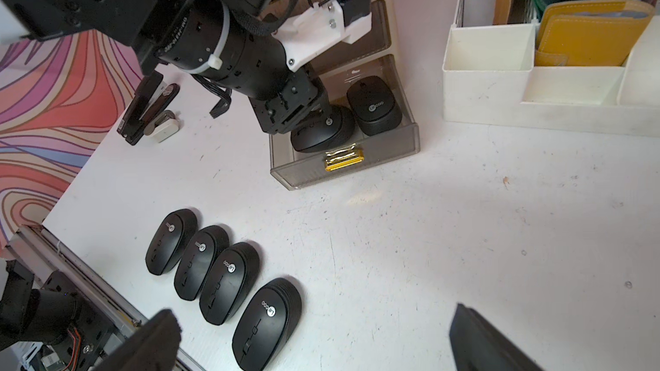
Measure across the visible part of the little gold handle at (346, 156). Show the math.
Physical size ≈ 5.1 cm
Edge pixels: (325, 163), (362, 151)
Size in the image = √((362 − 325)² + (163 − 151)²) = 39 px
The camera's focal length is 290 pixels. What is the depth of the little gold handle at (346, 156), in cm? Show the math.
Distance = focal length × physical size / size in the image = 290 × 5.1 / 39 = 37.9 cm
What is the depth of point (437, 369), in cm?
28.2
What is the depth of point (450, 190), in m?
0.36
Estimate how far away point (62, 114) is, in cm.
64.8
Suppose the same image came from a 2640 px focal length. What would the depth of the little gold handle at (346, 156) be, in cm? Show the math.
Distance = focal length × physical size / size in the image = 2640 × 5.1 / 39 = 345.2 cm
